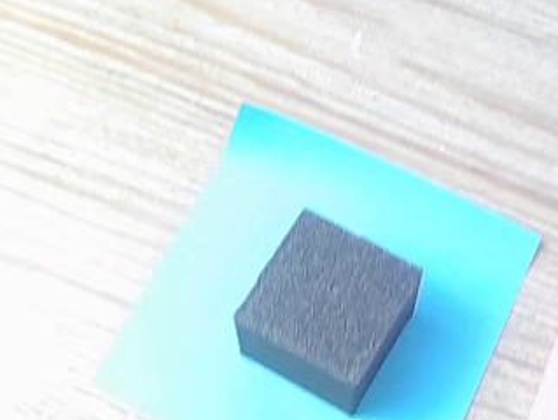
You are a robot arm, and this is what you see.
Could you estimate how far the surface at <247, 202> is from the camera? Give it in inches.
13.9

Looking at this photo, what's the depth of the surface at <387, 174>? Give it in inches.
14.0

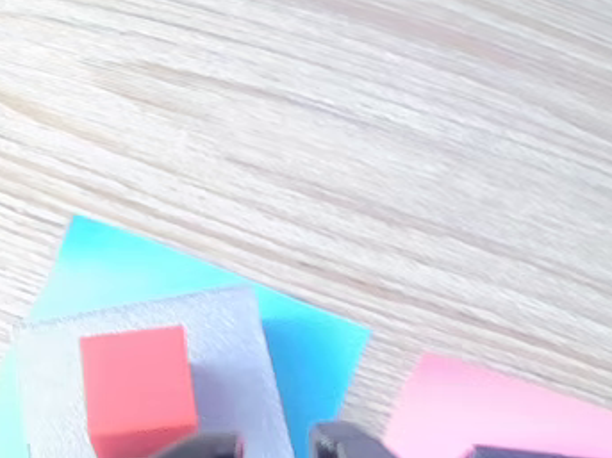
Could you estimate how far the blue paper square @ <309, 346> is from the camera? Give it in inches.
12.4

Looking at this photo, what's the depth of the surface at <318, 275>? Give it in inches.
13.2

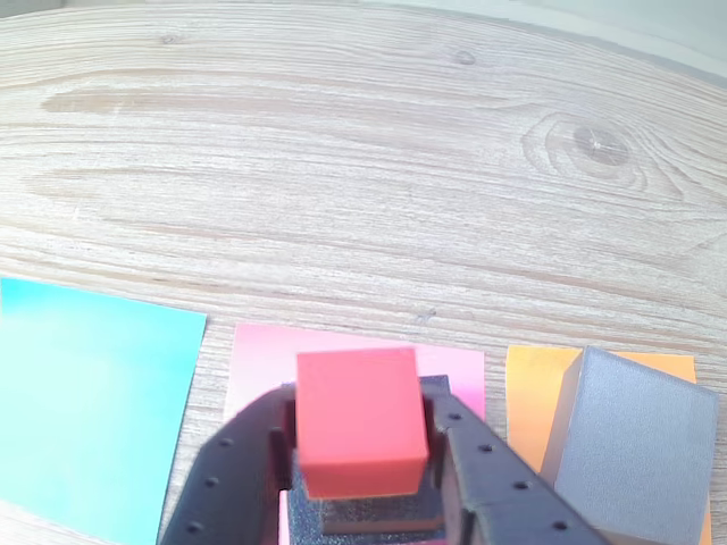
Could you estimate how far the surface at <384, 338> is from the camera? Give it in inches.
10.5

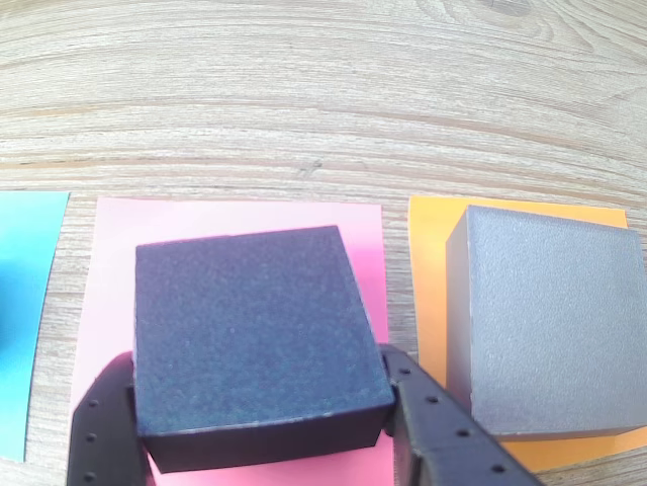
Could you estimate how far the surface at <7, 429> is from the camera? Give it in inches.
5.9

